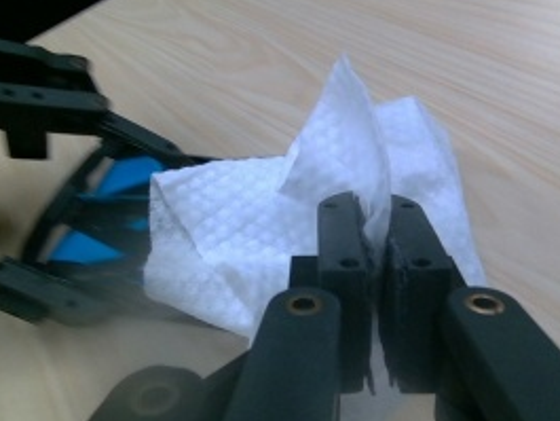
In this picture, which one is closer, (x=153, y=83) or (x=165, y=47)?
(x=153, y=83)

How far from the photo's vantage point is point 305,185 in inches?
4.16

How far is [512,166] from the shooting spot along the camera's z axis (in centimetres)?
17.0

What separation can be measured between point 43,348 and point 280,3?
0.26 m

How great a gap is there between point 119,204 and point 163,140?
37 mm

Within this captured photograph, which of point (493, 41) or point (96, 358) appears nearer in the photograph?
point (96, 358)

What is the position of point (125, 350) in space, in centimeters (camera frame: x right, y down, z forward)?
(-5.6, 5.1, 17.6)

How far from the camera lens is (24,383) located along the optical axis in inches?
7.11

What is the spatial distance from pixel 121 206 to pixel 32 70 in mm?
79

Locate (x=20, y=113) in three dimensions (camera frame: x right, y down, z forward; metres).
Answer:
(-0.106, -0.040, 0.199)

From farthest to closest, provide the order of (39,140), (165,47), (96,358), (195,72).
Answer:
(165,47), (195,72), (39,140), (96,358)

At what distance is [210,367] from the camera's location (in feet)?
0.51

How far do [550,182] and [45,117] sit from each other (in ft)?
0.67

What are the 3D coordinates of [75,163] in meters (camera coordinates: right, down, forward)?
(-0.114, -0.026, 0.270)

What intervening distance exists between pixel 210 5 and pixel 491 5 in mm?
209

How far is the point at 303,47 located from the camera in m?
0.27

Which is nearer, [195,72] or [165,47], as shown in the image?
[195,72]

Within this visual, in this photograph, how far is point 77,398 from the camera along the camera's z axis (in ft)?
0.55

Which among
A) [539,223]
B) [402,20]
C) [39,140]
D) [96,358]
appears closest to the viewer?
[539,223]

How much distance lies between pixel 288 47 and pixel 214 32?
0.229 ft

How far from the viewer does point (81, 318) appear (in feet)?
0.56

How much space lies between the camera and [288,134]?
225mm

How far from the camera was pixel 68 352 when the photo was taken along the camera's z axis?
0.18 metres
